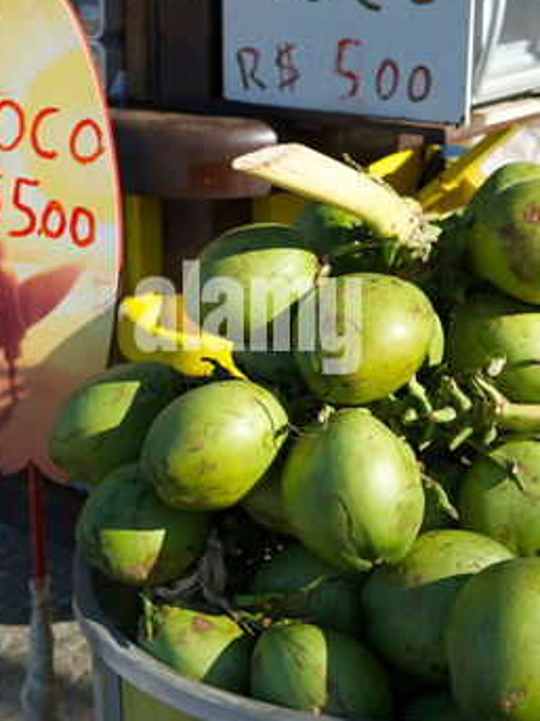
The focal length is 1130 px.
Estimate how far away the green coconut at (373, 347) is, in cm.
179.9
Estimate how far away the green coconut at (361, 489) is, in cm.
172.7
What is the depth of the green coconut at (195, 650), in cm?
182.2
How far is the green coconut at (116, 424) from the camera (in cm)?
199.3
